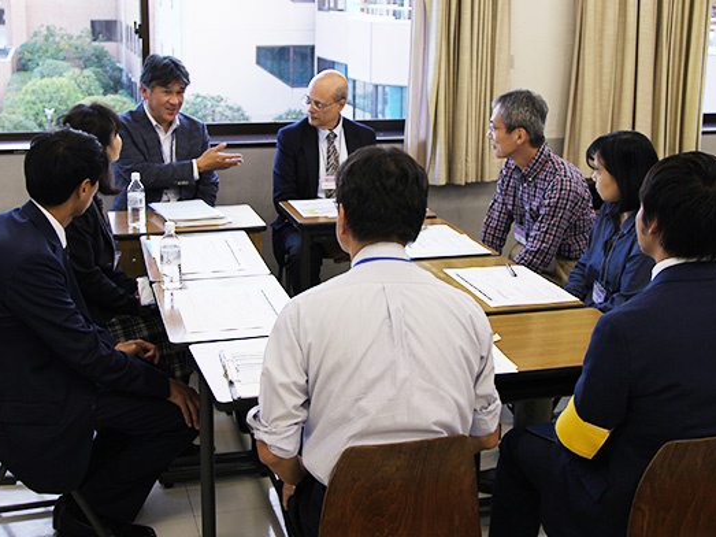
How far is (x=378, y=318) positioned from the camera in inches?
64.9

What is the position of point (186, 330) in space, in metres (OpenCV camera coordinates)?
(-0.50, 0.18, 2.45)

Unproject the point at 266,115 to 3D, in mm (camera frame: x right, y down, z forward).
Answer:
(-546, -908, 5031)

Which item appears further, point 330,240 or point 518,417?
point 330,240

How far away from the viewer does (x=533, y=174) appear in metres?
3.70

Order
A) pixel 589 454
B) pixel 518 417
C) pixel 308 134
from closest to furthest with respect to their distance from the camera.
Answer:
1. pixel 589 454
2. pixel 518 417
3. pixel 308 134

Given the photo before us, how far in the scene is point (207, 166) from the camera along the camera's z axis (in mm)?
4118

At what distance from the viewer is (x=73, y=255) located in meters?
2.94

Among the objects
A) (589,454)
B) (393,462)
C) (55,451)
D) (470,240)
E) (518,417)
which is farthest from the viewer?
(470,240)

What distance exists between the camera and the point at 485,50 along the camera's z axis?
15.8 feet

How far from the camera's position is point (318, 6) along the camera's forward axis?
4.98 meters

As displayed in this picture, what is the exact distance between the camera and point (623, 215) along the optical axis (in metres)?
2.97

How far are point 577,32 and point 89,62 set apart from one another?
2799 millimetres

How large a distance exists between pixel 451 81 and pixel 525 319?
247 cm

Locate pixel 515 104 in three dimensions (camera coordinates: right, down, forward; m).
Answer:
(0.67, -0.70, 3.65)

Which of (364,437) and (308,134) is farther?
(308,134)

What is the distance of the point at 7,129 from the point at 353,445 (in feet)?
12.0

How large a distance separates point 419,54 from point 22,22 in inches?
85.1

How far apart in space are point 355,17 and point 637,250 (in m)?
2.80

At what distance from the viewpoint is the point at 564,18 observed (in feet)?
16.7

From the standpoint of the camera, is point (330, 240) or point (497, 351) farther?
point (330, 240)

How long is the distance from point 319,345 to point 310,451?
249 millimetres

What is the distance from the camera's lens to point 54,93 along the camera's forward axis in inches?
180
